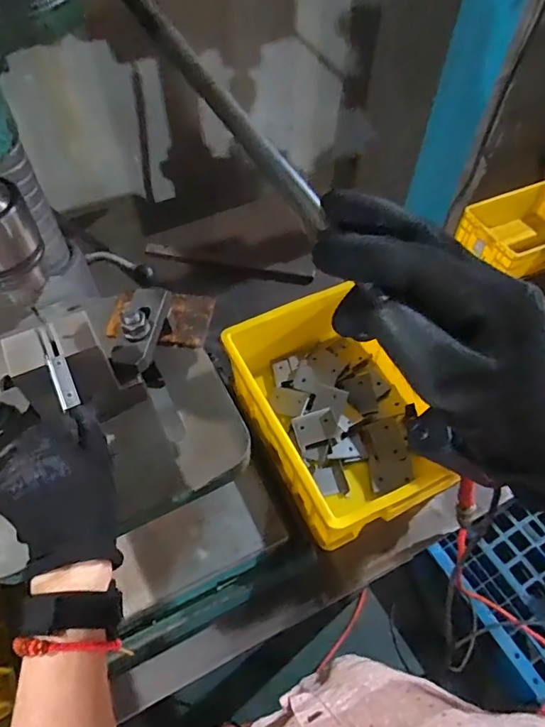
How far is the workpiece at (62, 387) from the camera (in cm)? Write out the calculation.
Edge pixels: (53, 357), (72, 408)
True size: about 4.2 cm
Size in pixels = sqrt((72 - 53)^2 + (408 - 357)^2) = 54 px
Focal length: about 480 px
Distance from the camera = focal length * true size / size in pixels = 480 * 4.2 / 54 = 37.3 cm
